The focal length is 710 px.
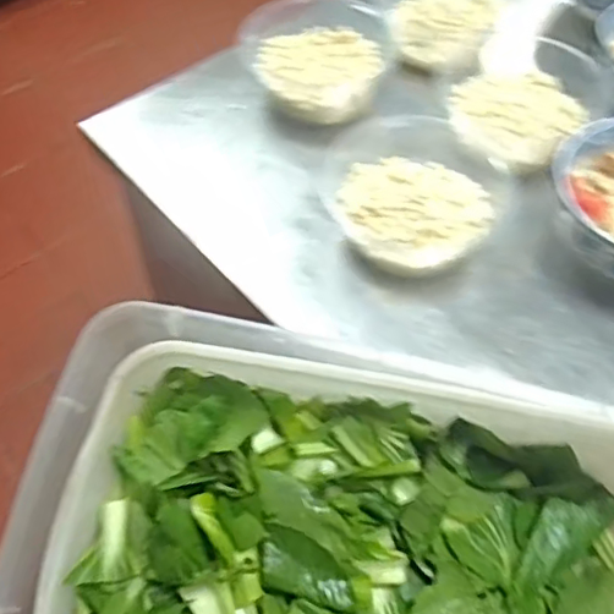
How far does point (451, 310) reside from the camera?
639mm

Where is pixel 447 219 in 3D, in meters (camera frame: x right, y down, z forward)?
(0.126, -0.079, 0.642)

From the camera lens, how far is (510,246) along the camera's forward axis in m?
0.706

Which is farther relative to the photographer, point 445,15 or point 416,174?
point 445,15

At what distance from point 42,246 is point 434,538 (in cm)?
141.9

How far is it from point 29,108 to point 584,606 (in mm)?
2028

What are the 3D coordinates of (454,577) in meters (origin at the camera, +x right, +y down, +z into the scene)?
(0.084, 0.154, 0.418)

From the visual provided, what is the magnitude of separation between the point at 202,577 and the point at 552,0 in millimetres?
941

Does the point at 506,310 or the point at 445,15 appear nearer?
the point at 506,310

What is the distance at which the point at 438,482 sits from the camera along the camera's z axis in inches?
16.65

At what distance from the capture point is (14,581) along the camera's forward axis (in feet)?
1.263

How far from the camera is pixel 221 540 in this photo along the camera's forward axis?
392 millimetres

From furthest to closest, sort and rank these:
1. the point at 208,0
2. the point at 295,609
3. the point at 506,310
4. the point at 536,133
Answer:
1. the point at 208,0
2. the point at 536,133
3. the point at 506,310
4. the point at 295,609

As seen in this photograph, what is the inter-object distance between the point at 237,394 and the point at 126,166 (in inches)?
16.20

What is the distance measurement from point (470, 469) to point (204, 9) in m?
2.398

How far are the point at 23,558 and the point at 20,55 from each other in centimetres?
215.0

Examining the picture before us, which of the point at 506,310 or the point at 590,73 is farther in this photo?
the point at 590,73

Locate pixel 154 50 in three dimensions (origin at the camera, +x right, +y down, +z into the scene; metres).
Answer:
(-0.529, -0.891, 2.408)

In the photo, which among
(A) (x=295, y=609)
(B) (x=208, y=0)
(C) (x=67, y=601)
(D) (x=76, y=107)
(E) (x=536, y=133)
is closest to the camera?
(C) (x=67, y=601)

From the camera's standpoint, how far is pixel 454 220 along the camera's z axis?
64.0cm

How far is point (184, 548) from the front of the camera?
0.385 metres

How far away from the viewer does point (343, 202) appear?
661 mm

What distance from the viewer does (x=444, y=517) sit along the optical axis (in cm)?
42.8
